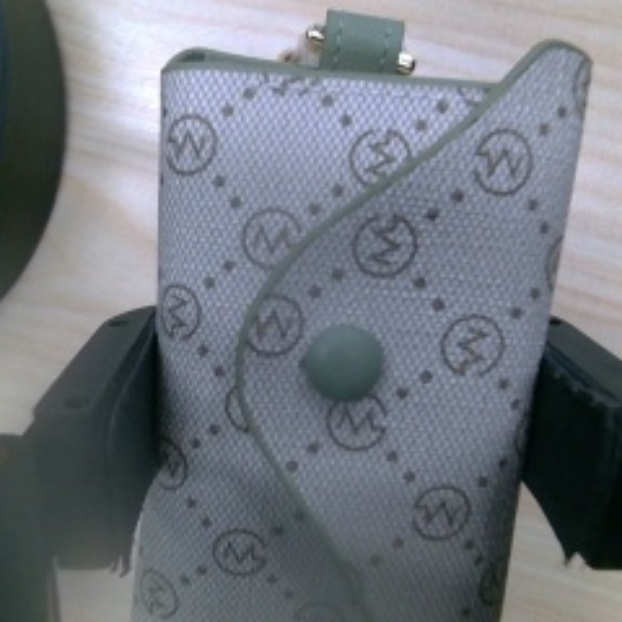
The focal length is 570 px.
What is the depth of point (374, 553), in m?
0.08
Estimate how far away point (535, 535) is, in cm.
15.6
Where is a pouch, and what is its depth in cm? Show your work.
Position in the image: (364, 377)
Opposite edges: (158, 310), (544, 332)
Size in pixels = √((544 − 158)² + (332 − 310)²) = 387 px
Physical size ≈ 5.4 cm
Depth = focal length × physical size ÷ size in pixels = 570 × 5.4 ÷ 387 = 8.0 cm
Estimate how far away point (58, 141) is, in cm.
14.7
